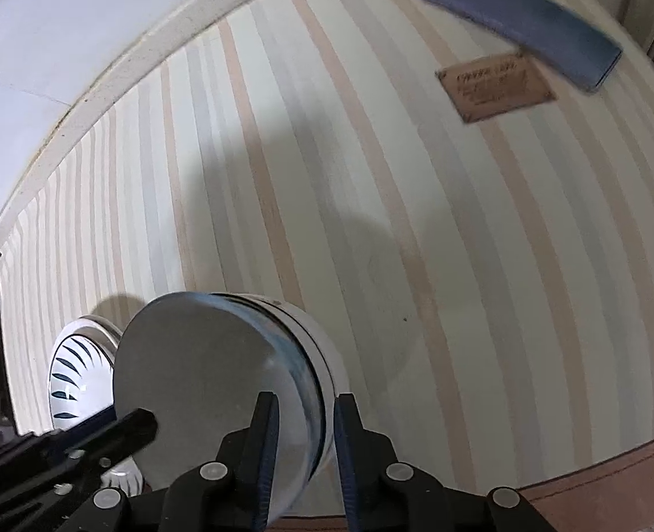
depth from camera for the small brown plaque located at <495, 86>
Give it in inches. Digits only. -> 7.9
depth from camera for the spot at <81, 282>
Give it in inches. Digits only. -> 13.4
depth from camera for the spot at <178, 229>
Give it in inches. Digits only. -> 11.1
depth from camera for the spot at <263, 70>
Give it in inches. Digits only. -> 10.7
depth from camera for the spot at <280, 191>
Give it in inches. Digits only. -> 9.8
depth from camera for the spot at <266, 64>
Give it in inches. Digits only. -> 10.7
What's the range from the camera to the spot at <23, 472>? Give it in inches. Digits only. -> 4.2
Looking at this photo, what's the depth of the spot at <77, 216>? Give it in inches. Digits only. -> 14.2
